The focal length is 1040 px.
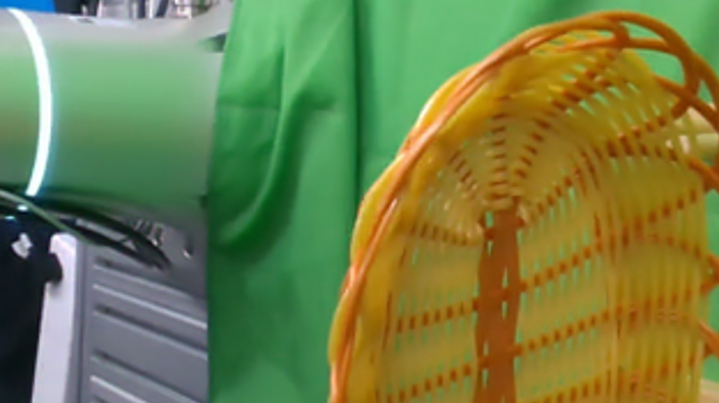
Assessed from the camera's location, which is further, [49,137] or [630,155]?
[49,137]

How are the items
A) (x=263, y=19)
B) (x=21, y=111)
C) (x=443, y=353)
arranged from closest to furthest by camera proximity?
(x=443, y=353) → (x=21, y=111) → (x=263, y=19)

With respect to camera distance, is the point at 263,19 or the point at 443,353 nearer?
the point at 443,353

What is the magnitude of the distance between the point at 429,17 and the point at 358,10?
0.058m

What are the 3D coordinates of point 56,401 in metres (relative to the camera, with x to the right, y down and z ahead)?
(-0.311, 0.206, 1.075)

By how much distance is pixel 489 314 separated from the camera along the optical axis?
0.790ft

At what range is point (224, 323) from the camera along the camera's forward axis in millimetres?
694

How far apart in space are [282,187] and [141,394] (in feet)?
0.982

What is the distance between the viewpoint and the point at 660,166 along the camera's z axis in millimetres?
245

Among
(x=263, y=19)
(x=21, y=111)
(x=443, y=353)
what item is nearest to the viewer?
(x=443, y=353)

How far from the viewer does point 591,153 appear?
243 mm

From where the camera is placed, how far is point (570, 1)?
486mm

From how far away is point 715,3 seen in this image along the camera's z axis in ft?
1.412

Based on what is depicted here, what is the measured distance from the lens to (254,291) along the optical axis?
669 mm

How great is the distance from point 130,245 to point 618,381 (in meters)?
0.490

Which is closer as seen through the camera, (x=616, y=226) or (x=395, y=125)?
(x=616, y=226)

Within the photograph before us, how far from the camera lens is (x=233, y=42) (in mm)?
630

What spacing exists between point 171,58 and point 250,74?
4.8 centimetres

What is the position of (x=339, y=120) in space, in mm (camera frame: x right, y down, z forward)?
(-11, -46, 597)

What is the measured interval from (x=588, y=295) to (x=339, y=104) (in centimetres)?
36.1

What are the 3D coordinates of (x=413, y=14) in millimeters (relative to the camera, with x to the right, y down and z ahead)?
(30, -103, 573)

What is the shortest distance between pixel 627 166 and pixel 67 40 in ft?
1.358

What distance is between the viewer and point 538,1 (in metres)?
0.496
